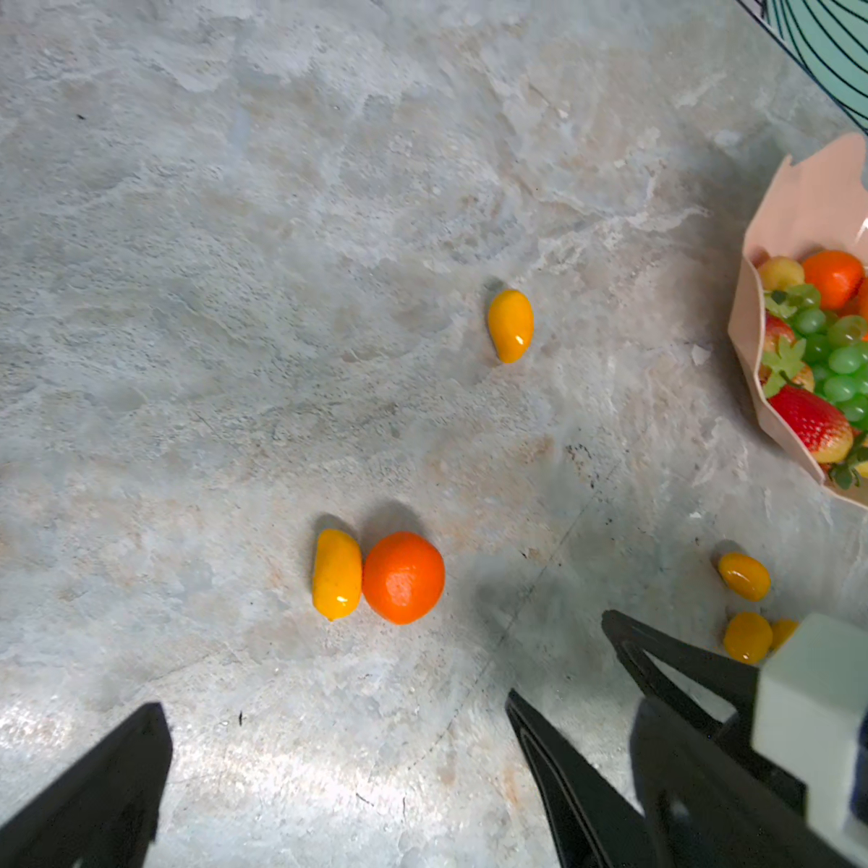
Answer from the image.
Input: Quick check: width of the tangerine near (405, 568) (m)?
Output: roughly 0.04 metres
Input: farther from camera: the fruit bowl or the tangerine near (405, 568)?
Output: the fruit bowl
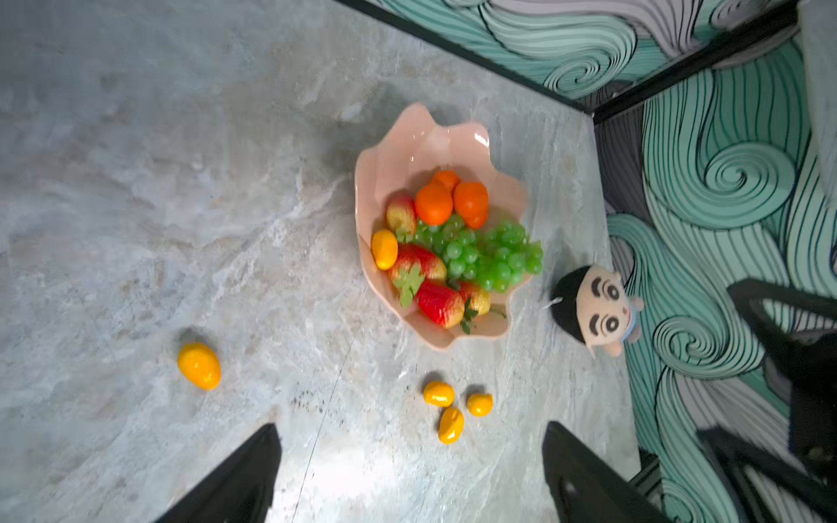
Input: farther from camera: the plush doll or the small yellow-orange oval fruit near (199, 364)?
Output: the plush doll
